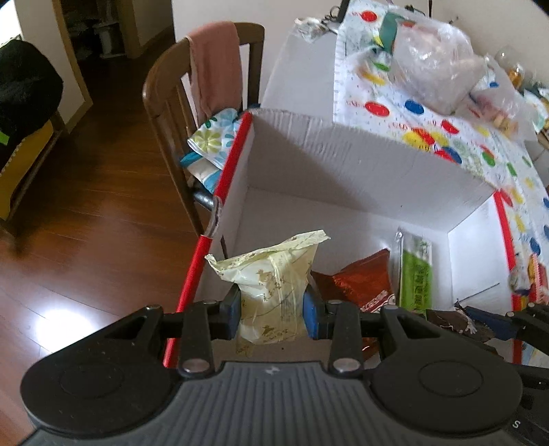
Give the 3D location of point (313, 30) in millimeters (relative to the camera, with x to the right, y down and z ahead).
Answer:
(116, -560, 559)

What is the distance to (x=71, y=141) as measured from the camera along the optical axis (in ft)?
4.174

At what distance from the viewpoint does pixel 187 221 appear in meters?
1.085

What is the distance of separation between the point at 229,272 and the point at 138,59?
2628 millimetres

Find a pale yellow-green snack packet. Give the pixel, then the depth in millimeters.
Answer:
(275,278), 130 millimeters

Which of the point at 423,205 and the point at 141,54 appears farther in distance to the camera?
the point at 141,54

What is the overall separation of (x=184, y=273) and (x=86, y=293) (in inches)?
19.08

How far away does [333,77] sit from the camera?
17.25 inches

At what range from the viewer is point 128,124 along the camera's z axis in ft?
4.454

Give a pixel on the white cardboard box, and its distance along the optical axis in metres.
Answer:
(343, 161), 0.233 metres

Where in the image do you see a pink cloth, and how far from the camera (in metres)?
[212, 65], 0.517 metres

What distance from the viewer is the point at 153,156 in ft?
4.079

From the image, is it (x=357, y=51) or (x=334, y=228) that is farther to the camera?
(x=357, y=51)

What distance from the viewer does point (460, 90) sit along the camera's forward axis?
36.5 cm

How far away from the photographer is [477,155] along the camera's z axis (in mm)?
387

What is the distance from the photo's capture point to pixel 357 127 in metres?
0.366

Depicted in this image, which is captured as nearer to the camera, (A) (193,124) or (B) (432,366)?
(B) (432,366)

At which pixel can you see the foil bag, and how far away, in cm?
(363, 278), 20.8 cm

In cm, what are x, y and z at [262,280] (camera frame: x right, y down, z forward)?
(-0.5, 2.6, 12.9)

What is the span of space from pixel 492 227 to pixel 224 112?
63.0 cm

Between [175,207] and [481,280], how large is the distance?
3.724 ft
